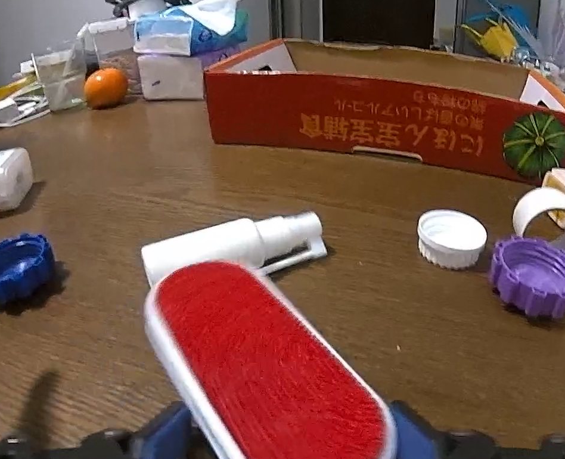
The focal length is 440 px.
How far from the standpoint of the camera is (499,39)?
7.177 feet

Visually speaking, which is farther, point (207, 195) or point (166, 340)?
point (207, 195)

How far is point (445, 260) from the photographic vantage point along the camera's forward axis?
0.775ft

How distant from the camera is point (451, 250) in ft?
0.761

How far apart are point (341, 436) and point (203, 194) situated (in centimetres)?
24.1

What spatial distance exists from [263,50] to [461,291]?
0.380 m

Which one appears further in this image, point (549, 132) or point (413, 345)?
point (549, 132)

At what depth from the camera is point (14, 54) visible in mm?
3172

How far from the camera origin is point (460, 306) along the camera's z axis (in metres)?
0.211

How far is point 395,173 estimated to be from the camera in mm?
344

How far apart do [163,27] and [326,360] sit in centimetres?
52.9

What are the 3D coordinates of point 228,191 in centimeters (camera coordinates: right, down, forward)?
(-4.0, -2.9, 32.6)

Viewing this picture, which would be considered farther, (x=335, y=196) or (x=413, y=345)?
(x=335, y=196)

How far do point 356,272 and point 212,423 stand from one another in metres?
0.141

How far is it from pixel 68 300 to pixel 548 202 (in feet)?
0.905

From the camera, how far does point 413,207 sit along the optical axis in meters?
0.298

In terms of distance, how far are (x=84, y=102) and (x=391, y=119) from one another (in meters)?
0.488

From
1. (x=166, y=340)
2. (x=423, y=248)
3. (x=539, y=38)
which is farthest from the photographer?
(x=539, y=38)

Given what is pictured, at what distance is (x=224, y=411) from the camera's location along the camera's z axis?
0.116m

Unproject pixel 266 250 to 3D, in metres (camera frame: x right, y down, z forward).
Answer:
(-0.008, 0.011, 0.230)

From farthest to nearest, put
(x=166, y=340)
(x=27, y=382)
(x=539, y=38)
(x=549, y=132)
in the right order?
(x=539, y=38) → (x=549, y=132) → (x=27, y=382) → (x=166, y=340)

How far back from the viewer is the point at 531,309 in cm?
19.3

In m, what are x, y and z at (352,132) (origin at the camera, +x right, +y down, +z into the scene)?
(0.058, -0.082, 0.364)
